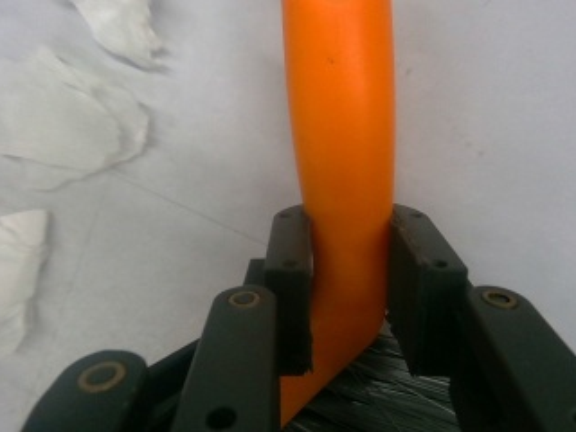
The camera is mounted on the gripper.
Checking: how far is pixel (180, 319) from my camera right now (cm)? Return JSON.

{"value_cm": 14.2}

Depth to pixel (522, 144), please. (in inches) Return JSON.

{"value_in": 4.6}

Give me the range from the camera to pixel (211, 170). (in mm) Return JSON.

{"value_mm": 135}

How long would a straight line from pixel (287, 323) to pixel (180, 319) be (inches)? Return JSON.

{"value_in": 3.1}

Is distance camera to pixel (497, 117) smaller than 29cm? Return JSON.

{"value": true}

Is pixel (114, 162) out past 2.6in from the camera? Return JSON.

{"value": true}

